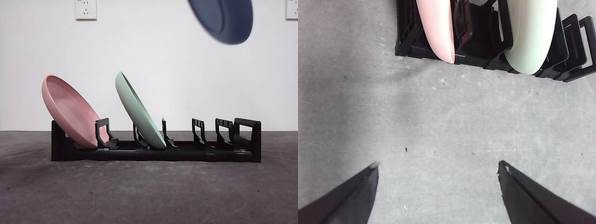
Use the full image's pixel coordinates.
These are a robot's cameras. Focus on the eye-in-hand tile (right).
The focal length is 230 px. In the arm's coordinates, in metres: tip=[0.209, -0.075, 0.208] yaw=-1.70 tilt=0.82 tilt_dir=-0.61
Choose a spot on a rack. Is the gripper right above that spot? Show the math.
Rack: pixel (475, 38)
Where the gripper would land: (373, 185)
Gap right in the picture ≈ 0.145 m
Gap up in the picture ≈ 0.243 m
Picture right, in the arm's axes = (cos(yaw), sin(yaw)) = (cos(-1.70), sin(-1.70)) = (-0.129, -0.992)
Picture up, in the arm's axes = (-sin(yaw), cos(yaw)) = (0.992, -0.129)
Move = gap right × picture right + gap up × picture up = 0.145 × (-0.129, -0.992) + 0.243 × (0.992, -0.129) = (0.222, -0.175) m
Goal = tip + move = (0.209, -0.075) + (0.222, -0.175) = (0.431, -0.250) m
Length of the move = √(0.222² + (-0.175)²) = 0.283 m
Lined up (within 0.02 m)? 0.283 ≥ 0.02, so no
